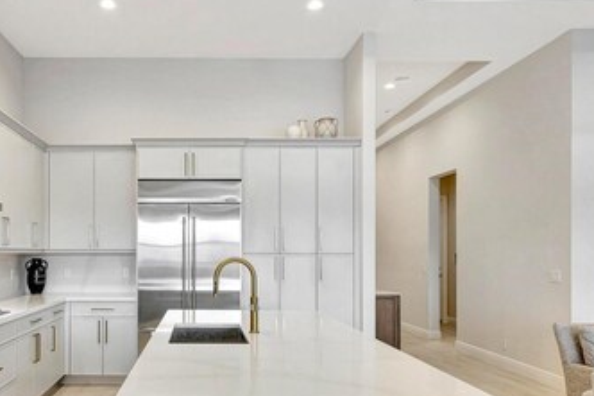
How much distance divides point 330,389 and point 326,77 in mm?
4475

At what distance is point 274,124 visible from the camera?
5.49 meters

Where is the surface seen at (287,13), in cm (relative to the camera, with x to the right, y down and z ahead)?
(-12, -147, 450)

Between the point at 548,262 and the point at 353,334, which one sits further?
the point at 548,262

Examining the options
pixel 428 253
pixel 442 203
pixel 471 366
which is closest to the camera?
pixel 471 366

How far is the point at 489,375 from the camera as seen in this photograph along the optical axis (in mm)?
5560

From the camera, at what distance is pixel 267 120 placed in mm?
5484

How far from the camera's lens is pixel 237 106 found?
544 centimetres

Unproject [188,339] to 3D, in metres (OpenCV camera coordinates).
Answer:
(-0.49, 0.63, 2.29)

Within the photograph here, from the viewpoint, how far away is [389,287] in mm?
9526

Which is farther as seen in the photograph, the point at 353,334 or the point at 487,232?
the point at 487,232

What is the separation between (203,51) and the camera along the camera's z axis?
521cm

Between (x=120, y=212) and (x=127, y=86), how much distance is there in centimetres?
130

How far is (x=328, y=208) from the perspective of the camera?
496 cm

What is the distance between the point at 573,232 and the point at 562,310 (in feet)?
2.27

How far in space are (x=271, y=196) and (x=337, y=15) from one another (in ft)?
5.18

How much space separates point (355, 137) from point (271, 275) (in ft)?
4.85

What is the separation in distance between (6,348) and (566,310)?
15.0 ft

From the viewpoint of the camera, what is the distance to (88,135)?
5172 mm

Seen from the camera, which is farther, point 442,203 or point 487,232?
point 442,203

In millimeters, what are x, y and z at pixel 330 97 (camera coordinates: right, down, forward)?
(286, -986, 5592)

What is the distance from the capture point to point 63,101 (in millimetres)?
5162

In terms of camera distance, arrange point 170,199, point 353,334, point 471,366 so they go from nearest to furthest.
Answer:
point 353,334, point 170,199, point 471,366
